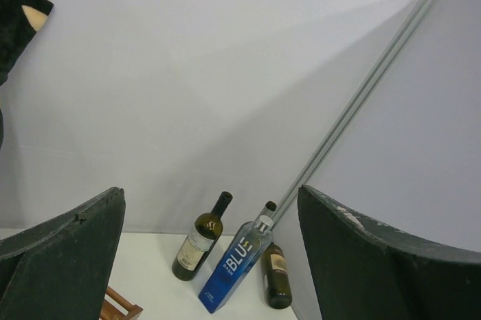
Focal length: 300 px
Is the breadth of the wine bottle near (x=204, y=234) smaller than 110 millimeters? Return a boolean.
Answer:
true
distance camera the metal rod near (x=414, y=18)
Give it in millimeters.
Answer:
763
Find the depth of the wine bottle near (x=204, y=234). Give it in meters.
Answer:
0.734
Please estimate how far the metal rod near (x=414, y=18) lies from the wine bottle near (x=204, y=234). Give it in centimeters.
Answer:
77.6
